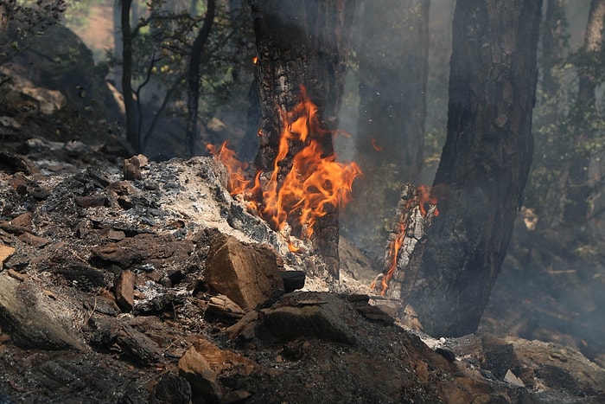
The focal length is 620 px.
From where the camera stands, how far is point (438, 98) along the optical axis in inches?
1029

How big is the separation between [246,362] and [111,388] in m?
1.05

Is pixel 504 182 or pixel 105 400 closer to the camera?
pixel 105 400

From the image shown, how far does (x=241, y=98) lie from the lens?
23.0 metres

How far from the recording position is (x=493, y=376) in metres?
7.30

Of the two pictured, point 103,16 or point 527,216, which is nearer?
point 527,216

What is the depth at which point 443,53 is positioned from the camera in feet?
89.2

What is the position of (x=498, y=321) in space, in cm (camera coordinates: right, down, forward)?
(484, 295, 1529)

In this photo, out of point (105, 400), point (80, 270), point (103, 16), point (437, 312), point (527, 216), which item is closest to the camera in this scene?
point (105, 400)

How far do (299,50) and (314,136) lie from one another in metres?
1.40

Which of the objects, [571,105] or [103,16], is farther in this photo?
[103,16]

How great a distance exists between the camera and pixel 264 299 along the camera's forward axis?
20.8 feet

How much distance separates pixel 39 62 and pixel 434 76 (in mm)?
15476

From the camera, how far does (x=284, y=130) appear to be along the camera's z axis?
1004cm

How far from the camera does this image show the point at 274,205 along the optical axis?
998 cm

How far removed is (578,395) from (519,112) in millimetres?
5275

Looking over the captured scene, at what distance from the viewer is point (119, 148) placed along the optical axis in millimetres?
11586

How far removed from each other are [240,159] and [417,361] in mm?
10892

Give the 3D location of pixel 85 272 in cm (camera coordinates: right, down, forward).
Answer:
(-213, 69, 607)

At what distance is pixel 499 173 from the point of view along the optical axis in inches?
439

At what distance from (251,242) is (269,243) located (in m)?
1.37

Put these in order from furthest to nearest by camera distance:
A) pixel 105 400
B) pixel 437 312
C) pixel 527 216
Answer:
pixel 527 216 > pixel 437 312 > pixel 105 400

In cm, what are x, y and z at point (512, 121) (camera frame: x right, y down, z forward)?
(379, -145, 1120)
